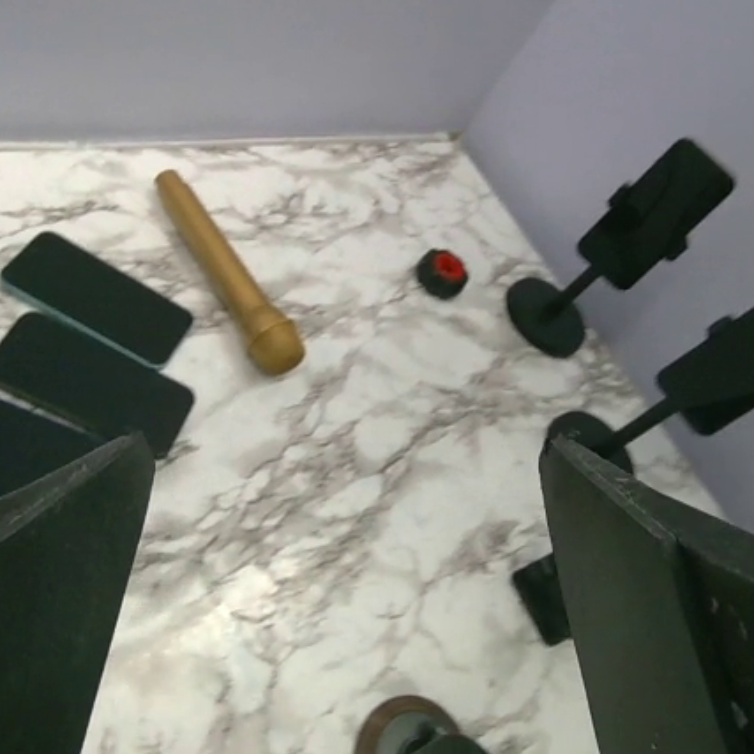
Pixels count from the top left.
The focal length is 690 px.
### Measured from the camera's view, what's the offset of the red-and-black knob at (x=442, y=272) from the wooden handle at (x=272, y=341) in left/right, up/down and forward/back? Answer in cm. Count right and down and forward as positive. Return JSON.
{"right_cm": 16.1, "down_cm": -8.3, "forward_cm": 17.8}

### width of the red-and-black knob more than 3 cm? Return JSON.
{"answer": true}

